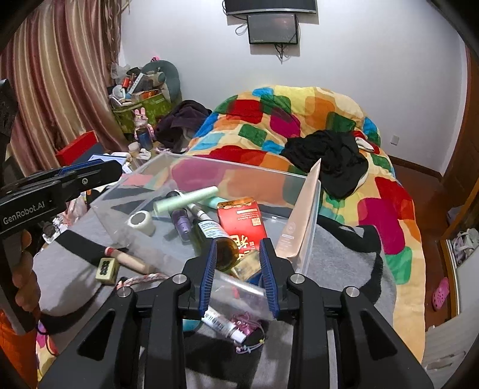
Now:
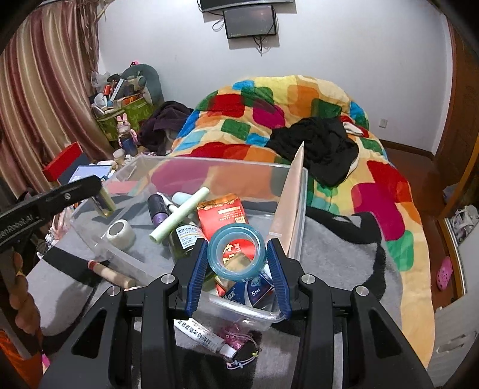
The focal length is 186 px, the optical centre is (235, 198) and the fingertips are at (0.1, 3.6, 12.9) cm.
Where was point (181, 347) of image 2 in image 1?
[194, 332]
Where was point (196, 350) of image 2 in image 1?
[208, 335]
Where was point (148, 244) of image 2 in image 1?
[167, 236]
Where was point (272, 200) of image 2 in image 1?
[285, 206]
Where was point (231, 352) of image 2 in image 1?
[241, 338]
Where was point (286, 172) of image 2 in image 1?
[300, 182]
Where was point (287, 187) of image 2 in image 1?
[302, 196]
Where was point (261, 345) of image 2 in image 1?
[268, 333]
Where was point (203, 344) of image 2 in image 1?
[216, 328]
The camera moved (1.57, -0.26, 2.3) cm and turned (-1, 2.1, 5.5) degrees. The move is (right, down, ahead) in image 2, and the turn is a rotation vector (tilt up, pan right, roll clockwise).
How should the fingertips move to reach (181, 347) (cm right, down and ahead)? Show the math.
In image 1: (194, 332)
Lens distortion: too large to triangulate
Depth by eye ≈ 12.2 cm
Right of the camera ≈ -4.9 cm
Down from the camera ≈ 13.5 cm
Offset = (right, down, depth) - fingertips = (-4.9, 13.5, 12.2) - (0.1, 3.6, 12.9) = (-5.0, 9.9, -0.7) cm
Between the fingers? no
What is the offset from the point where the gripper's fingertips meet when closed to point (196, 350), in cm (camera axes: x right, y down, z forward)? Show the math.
In image 1: (208, 335)
Lens distortion: too large to triangulate
Depth by eye ≈ 12.0 cm
Right of the camera ≈ -3.5 cm
Down from the camera ≈ 13.4 cm
Offset = (right, down, depth) - fingertips = (-3.5, 13.4, 12.0) - (0.1, 3.6, 12.9) = (-3.6, 9.8, -0.9) cm
Between the fingers? no
